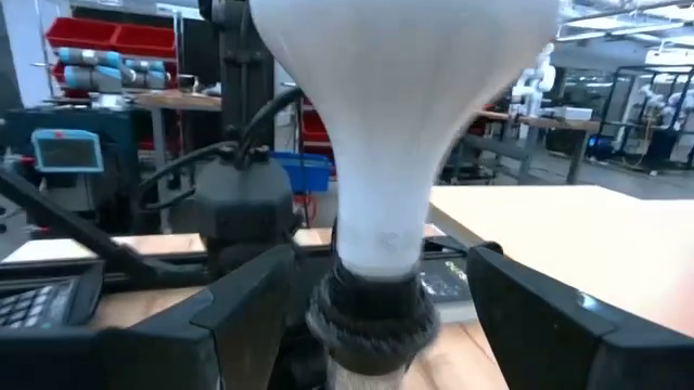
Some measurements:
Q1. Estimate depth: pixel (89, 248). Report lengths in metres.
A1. Close to 0.437 metres.

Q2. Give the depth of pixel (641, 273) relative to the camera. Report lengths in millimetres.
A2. Its depth is about 605 millimetres.

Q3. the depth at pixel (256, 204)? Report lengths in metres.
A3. Looks like 0.241 metres.

